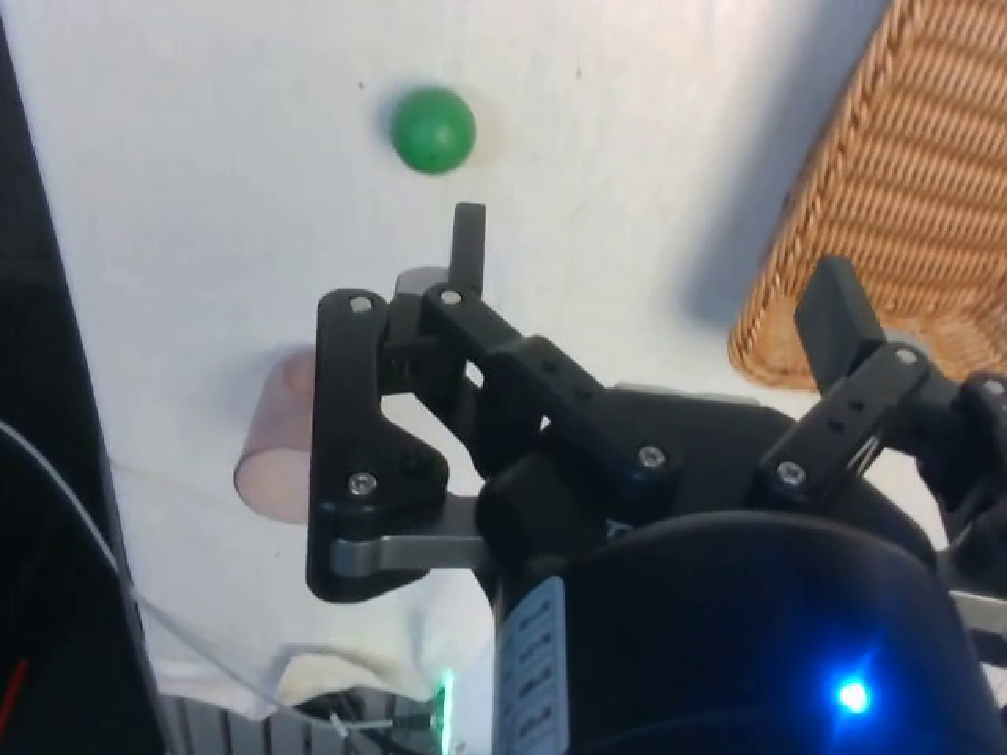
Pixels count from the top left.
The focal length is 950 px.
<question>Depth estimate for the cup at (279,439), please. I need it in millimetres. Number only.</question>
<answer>553</answer>
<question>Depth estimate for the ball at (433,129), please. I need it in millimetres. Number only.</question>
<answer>478</answer>
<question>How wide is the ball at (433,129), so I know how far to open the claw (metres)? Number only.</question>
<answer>0.044</answer>
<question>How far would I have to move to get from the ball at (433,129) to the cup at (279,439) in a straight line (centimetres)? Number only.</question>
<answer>19.9</answer>
